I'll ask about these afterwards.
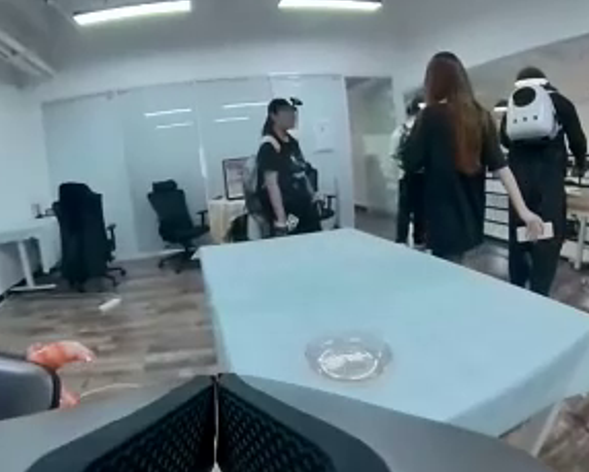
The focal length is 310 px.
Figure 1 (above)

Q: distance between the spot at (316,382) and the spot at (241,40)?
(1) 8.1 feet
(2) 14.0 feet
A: 2
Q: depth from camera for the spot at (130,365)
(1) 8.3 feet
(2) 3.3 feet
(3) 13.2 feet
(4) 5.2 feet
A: 4
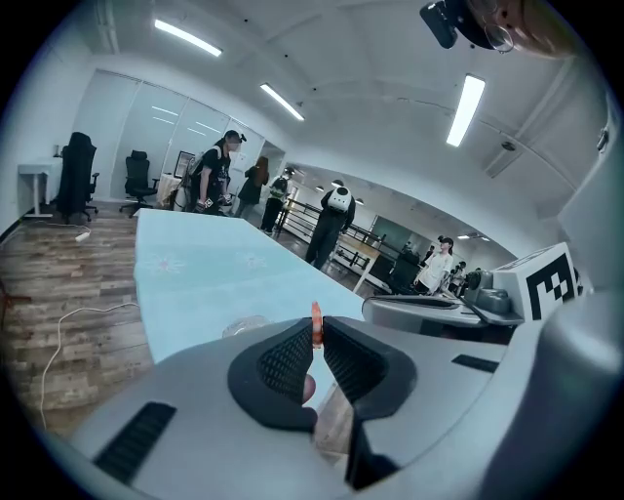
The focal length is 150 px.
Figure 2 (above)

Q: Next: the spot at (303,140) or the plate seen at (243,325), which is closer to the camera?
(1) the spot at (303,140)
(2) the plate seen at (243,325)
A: 2
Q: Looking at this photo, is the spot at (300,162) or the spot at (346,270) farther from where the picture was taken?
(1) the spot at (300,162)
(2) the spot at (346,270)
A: 1
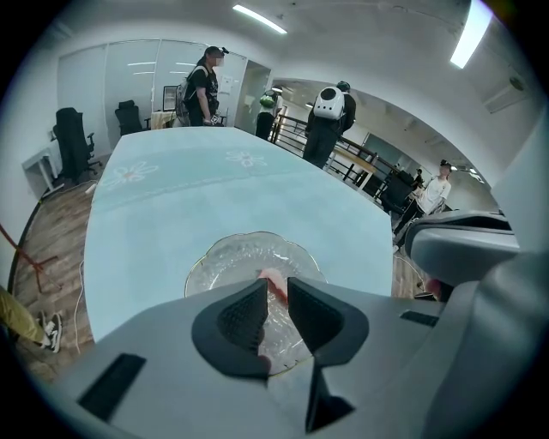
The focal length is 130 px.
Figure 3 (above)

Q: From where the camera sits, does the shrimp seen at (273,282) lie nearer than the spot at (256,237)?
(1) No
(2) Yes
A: 2
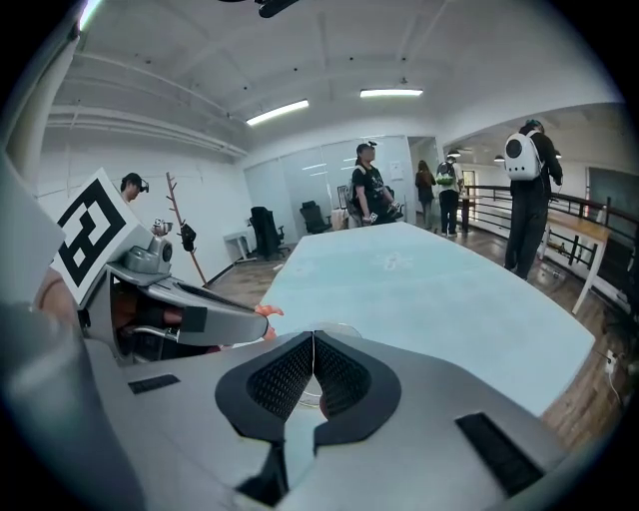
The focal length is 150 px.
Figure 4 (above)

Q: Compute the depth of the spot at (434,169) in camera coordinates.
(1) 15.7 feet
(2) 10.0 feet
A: 2
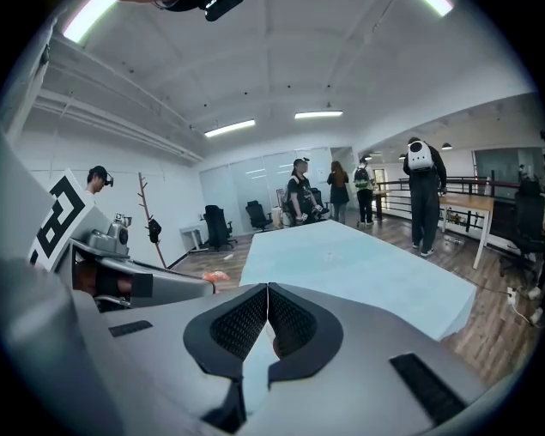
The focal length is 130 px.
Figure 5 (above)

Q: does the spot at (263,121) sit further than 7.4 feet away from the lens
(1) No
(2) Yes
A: 2
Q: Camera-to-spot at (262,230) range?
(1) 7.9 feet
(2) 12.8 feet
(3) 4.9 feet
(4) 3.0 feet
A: 2
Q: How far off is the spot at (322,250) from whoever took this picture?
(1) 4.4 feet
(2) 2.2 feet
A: 2
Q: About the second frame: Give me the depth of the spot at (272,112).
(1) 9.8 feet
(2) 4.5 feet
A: 1
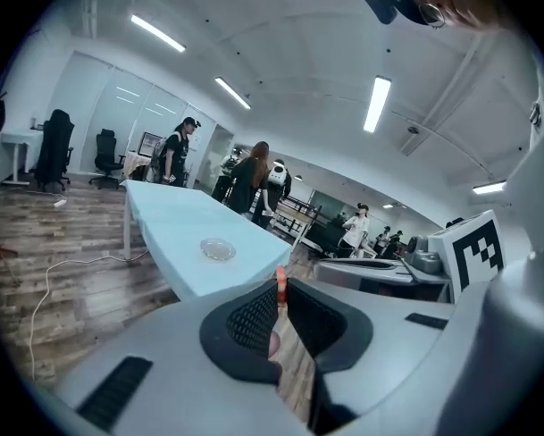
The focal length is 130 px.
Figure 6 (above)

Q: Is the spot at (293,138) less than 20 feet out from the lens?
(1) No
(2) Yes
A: 2
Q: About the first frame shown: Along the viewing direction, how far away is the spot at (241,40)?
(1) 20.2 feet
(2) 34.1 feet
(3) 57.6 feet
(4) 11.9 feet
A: 4
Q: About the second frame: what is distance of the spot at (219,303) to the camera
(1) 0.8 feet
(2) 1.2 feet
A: 2
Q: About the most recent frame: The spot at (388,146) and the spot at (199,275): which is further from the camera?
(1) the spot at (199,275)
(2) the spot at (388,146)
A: 2
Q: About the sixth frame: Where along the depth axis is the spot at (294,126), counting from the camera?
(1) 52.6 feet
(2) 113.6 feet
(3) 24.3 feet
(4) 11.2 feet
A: 4
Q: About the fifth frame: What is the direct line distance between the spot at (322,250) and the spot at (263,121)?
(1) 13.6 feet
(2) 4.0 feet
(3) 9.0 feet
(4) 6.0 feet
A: 1
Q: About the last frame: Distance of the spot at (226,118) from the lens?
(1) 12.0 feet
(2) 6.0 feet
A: 1
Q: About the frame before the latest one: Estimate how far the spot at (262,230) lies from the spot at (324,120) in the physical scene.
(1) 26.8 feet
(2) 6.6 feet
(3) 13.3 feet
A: 3
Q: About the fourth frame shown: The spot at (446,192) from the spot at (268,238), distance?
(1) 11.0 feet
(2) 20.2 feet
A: 1
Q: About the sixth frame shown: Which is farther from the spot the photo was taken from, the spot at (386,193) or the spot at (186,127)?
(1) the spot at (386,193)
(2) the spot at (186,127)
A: 1
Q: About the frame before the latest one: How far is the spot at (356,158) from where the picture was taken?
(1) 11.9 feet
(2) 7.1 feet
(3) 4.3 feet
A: 1
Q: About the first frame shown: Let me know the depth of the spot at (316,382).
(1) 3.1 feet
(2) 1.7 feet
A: 2
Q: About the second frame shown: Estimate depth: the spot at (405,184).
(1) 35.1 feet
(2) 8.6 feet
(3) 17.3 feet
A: 2
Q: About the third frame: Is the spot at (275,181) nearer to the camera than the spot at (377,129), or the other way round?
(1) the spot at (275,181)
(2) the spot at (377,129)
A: 1
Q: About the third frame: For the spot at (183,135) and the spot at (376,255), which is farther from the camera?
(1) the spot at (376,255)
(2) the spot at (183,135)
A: 2
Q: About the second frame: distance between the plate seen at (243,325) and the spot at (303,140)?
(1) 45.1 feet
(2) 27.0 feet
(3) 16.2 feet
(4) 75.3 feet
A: 3
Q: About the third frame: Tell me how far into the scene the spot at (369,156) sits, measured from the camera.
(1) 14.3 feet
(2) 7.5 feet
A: 2
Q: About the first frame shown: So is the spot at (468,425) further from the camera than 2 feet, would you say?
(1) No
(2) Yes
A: 1
